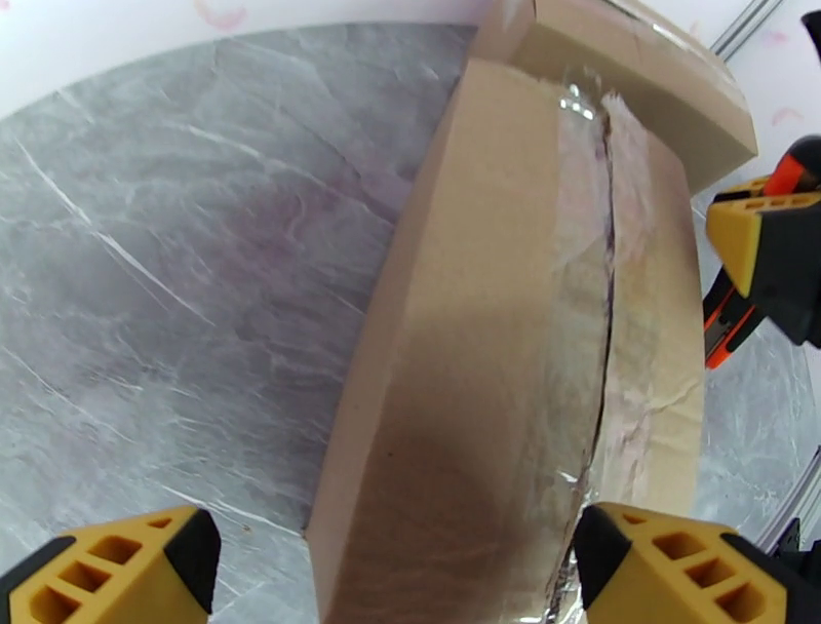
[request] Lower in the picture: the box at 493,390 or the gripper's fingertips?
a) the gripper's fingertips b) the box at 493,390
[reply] a) the gripper's fingertips
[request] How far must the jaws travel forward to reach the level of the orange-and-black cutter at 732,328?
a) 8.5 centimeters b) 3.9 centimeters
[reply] a) 8.5 centimeters
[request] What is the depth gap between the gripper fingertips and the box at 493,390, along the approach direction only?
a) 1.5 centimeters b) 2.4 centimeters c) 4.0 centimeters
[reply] c) 4.0 centimeters
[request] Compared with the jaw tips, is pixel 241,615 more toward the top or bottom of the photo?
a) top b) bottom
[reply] b) bottom
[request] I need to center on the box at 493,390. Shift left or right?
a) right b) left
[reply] a) right
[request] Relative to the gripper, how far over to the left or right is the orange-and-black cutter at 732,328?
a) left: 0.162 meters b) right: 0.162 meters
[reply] b) right: 0.162 meters
